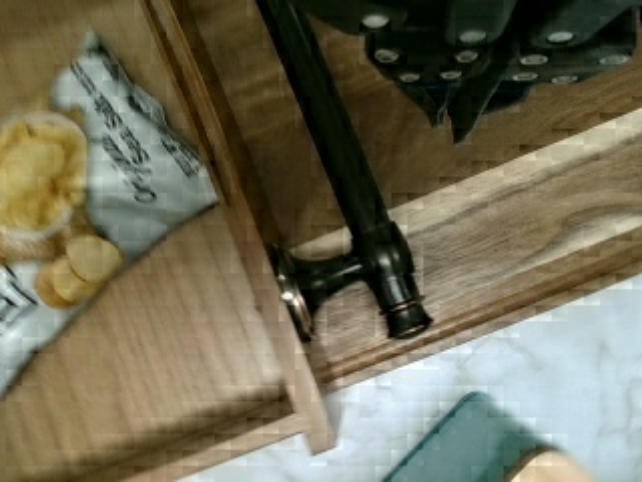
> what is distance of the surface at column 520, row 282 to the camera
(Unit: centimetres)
37.0 centimetres
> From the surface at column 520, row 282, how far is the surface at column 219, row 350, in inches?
7.2 inches
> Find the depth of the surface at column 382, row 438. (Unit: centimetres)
38.0 centimetres
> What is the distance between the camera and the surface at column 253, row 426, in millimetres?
291 millimetres
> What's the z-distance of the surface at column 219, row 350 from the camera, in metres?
0.361 metres
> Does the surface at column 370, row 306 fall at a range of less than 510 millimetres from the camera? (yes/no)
Yes
